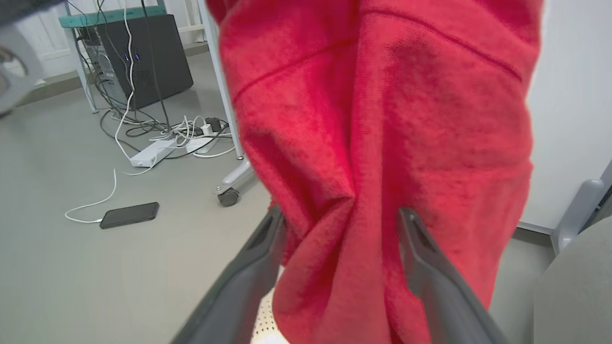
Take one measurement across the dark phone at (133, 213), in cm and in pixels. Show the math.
Physical size ≈ 17.0 cm
Opposite edges: (101, 220), (157, 209)
Apparent size = √((157 - 101)² + (220 - 209)²) = 57 px
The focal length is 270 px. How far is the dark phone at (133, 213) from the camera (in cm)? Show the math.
Depth = focal length · physical size / apparent size = 270 · 17.0 / 57 = 80.5 cm
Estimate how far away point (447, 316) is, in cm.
6.5
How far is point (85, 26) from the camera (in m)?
1.140
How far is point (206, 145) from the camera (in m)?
1.222
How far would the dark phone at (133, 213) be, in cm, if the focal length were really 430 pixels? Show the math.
Depth = focal length · physical size / apparent size = 430 · 17.0 / 57 = 128.2 cm
